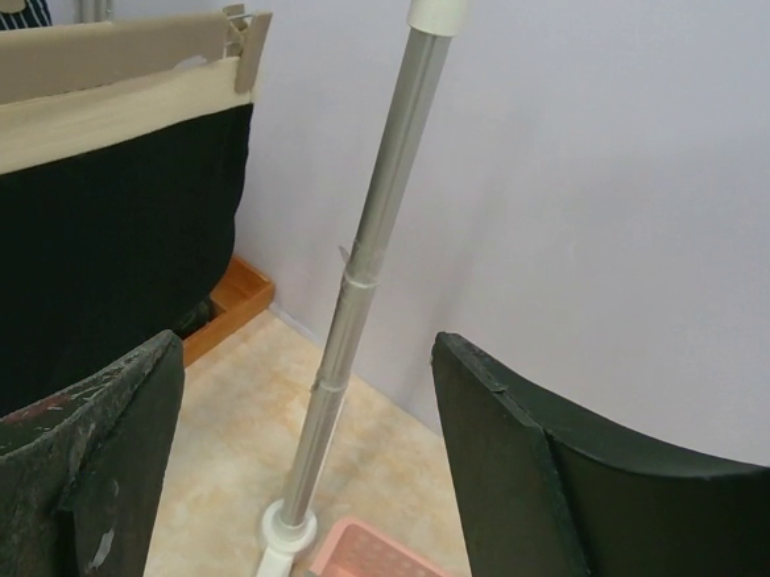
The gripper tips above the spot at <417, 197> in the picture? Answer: No.
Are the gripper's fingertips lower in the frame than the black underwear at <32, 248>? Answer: Yes.
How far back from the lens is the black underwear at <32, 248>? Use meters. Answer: It's about 0.311 metres away.
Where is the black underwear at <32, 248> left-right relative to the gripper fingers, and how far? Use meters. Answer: It's 0.158 metres to the left.
